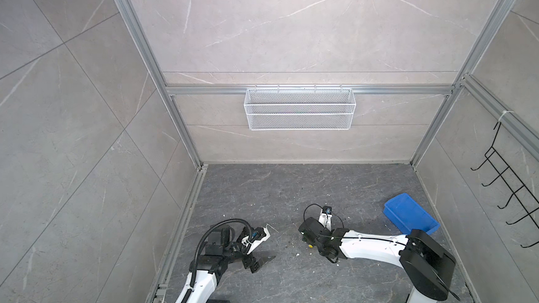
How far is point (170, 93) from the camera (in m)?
0.936
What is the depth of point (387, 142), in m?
1.179
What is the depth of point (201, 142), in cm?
116.8
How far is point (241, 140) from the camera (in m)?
1.163
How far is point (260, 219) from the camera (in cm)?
101.4
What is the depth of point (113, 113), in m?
0.696
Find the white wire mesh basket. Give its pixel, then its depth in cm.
(263, 112), 95.9 cm
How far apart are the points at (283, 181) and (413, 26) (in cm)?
80.8
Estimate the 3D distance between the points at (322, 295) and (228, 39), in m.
0.974
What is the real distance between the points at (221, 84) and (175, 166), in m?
0.429
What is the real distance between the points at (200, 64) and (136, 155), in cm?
41.9
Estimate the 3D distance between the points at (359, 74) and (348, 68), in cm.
5.4
